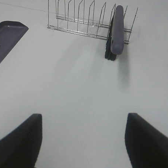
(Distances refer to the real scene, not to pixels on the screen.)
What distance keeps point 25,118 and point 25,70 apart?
15.6 cm

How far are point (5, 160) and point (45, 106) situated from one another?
0.374 meters

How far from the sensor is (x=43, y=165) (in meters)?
0.350

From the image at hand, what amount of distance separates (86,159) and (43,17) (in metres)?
0.561

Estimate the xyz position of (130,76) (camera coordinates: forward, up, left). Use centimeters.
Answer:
(52.5, 2.3, -13.3)

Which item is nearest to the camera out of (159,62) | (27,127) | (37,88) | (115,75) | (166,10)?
(27,127)

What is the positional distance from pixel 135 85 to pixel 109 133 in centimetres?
16.6

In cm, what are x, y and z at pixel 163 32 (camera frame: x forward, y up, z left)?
(69.2, 19.2, -29.8)

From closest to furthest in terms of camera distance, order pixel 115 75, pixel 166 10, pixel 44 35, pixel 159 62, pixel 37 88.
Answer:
1. pixel 37 88
2. pixel 115 75
3. pixel 159 62
4. pixel 44 35
5. pixel 166 10

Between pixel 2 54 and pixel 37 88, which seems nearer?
pixel 37 88

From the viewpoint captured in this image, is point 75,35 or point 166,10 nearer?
point 75,35

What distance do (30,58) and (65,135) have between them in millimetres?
270

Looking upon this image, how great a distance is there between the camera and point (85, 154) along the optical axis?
1.207 feet

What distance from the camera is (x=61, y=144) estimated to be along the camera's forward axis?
37.8cm

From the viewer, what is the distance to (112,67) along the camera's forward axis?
1.786ft

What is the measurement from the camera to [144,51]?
608 mm

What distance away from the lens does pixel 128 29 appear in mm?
695

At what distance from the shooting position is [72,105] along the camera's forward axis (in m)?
0.444

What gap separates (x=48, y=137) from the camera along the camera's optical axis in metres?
0.386

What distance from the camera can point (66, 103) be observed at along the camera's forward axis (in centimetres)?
44.7

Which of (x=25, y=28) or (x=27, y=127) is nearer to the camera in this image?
(x=27, y=127)

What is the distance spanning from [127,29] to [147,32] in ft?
0.243

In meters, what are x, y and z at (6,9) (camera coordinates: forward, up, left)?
(0.739, 0.300, 0.313)
